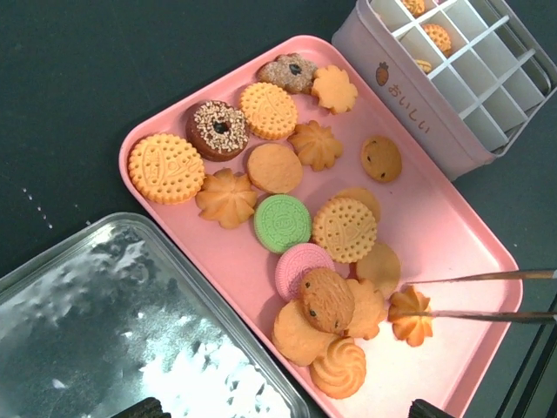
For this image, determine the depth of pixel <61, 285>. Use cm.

Somewhere near 21.7 centimetres.

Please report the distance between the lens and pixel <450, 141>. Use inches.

12.6 inches, roughly.

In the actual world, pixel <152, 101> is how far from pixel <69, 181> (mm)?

~81 millimetres

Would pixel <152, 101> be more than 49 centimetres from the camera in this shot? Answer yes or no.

no

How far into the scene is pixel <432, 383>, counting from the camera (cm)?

The depth is 28.3 centimetres.

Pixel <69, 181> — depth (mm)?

237 millimetres or so.

